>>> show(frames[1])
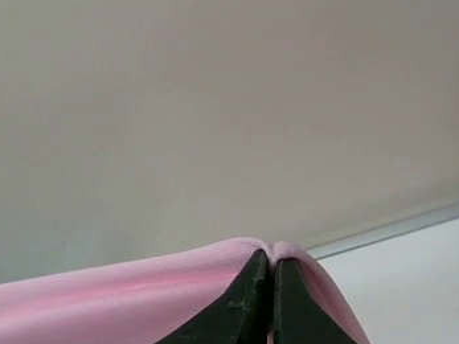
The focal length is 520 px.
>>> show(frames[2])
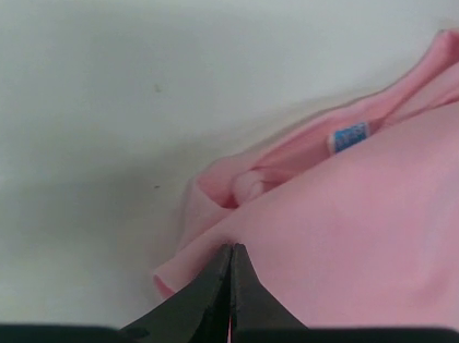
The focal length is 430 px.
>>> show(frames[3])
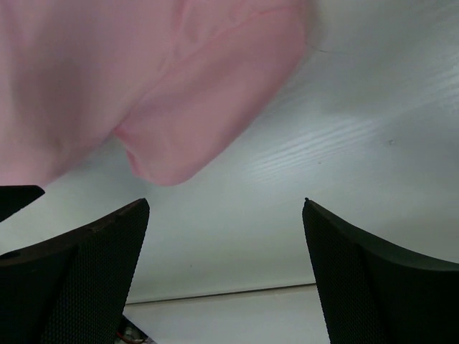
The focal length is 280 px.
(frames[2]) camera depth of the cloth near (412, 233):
20.1 cm
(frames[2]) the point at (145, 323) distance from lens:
8.1 cm
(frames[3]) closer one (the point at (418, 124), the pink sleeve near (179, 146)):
the point at (418, 124)
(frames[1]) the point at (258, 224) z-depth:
80.6 cm
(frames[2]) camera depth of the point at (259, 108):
19.2 cm
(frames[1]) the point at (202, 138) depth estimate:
69.1 cm
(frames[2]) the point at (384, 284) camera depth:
20.2 cm
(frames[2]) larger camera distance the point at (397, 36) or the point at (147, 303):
the point at (397, 36)
